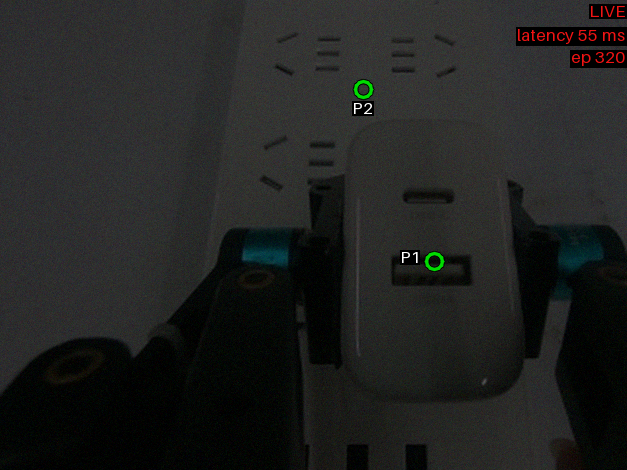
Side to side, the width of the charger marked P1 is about 3 cm.
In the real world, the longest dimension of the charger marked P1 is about 6 cm.
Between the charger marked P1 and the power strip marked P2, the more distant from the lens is the power strip.
